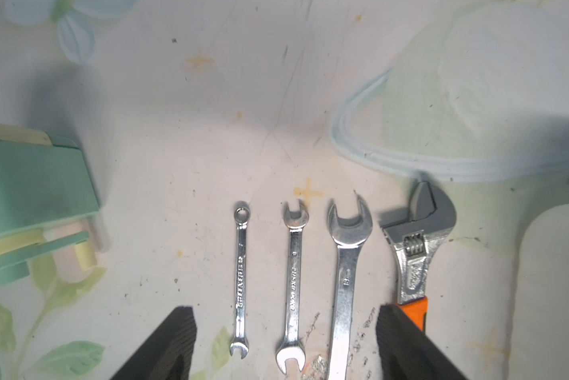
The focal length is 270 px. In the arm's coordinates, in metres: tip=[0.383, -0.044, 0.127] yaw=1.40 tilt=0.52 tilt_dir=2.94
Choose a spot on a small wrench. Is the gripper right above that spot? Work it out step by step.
Small wrench: pixel (238, 344)
Spot straight below the gripper: (282, 229)
Gap right in the image: about -0.035 m
Gap up in the image: about -0.084 m
Image right, in the arm's axes = (cos(yaw), sin(yaw)) = (cos(1.40), sin(1.40)) = (0.170, 0.985)
Image up, in the arm's axes = (-sin(yaw), cos(yaw)) = (-0.985, 0.170)
Move = gap right * image right + gap up * image up = -0.035 * (0.170, 0.985) + (-0.084) * (-0.985, 0.170) = (0.077, -0.049) m
Goal = tip + move = (0.383, -0.044) + (0.077, -0.049) = (0.460, -0.093) m
Length of the move = sqrt(0.077^2 + (-0.049)^2) = 0.091 m
Lined up (within 0.02 m)? 0.091 >= 0.02, so no
